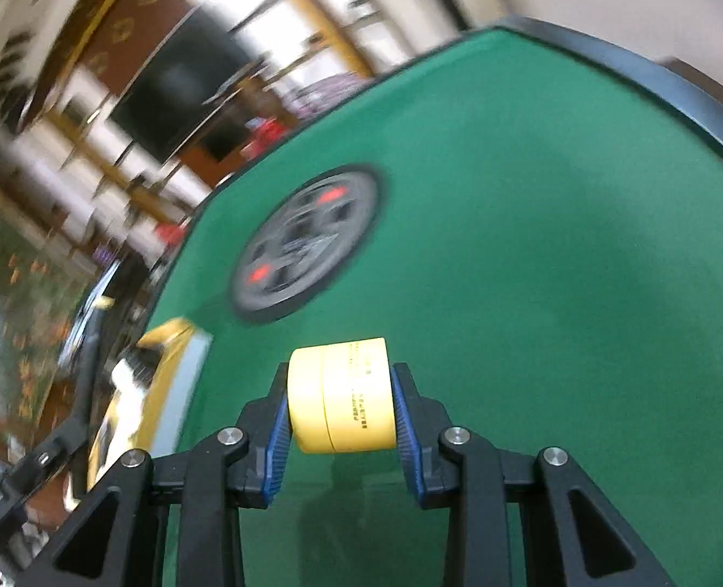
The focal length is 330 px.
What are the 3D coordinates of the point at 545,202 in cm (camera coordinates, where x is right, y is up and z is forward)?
(12.2, 5.8, 18.9)

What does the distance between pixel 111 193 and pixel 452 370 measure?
3.394 m

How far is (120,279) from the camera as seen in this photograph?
1572 millimetres

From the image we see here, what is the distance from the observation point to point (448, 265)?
210mm

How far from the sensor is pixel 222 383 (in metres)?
0.279

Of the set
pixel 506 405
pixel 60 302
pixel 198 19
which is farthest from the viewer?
pixel 60 302

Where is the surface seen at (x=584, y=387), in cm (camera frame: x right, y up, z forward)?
(10.0, -4.2, 12.0)

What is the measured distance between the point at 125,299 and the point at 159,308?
1.430 metres

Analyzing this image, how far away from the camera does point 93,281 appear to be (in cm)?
258.4

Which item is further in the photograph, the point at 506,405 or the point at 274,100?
the point at 274,100

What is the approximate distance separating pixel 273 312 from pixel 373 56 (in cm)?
210.7

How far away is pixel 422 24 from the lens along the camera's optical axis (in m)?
1.563

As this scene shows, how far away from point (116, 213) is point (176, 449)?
3277mm

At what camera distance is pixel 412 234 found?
24.8 centimetres

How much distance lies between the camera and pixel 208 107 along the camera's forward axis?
188.1cm

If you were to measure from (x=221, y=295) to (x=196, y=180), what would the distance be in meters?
2.572

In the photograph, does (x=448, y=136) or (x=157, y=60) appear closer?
(x=448, y=136)

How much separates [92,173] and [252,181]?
291.4cm

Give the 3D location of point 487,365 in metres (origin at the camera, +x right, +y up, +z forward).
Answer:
(0.064, -0.036, 0.157)

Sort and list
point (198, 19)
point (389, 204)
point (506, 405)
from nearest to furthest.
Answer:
point (506, 405) → point (389, 204) → point (198, 19)

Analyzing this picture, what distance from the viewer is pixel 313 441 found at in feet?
0.307

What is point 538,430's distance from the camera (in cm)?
12.3

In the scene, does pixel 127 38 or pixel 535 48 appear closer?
pixel 535 48
